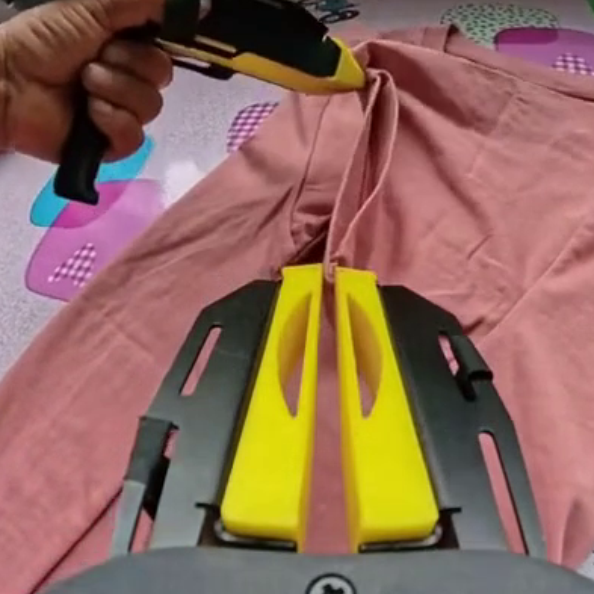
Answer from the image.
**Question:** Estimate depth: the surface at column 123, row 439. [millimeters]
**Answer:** About 236 millimeters

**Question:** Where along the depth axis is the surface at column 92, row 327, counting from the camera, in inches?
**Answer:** About 11.3 inches

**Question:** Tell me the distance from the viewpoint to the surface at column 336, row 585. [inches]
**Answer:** About 1.9 inches

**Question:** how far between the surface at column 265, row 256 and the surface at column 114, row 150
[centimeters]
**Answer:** About 11.6 centimeters

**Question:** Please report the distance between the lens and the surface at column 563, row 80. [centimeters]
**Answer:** About 30.3 centimeters

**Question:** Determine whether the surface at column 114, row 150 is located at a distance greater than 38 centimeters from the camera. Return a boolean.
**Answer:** False

